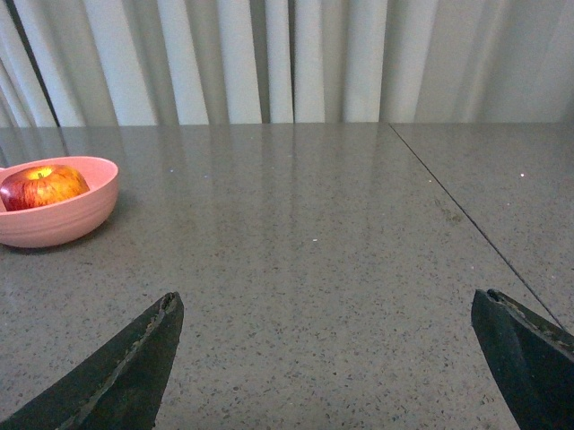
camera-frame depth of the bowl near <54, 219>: 30.0 cm
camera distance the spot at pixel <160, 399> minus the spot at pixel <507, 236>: -26.7 cm
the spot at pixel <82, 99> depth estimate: 71.6 cm
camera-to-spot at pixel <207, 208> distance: 40.8 cm
